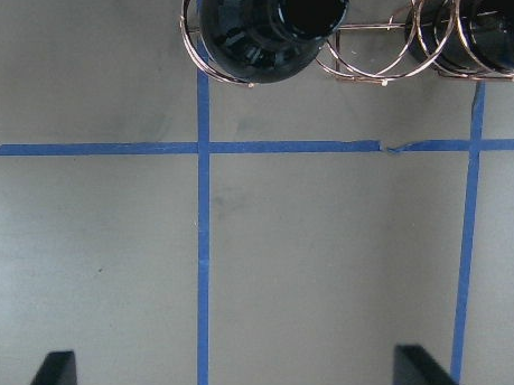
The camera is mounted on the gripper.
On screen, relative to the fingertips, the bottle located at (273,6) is higher.
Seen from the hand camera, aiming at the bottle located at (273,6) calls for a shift up.
